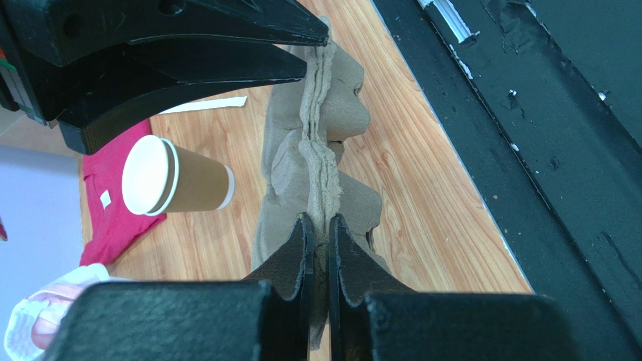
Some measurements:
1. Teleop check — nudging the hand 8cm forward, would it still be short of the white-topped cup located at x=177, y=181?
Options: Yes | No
Yes
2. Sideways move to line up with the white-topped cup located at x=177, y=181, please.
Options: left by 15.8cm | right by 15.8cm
left by 15.8cm
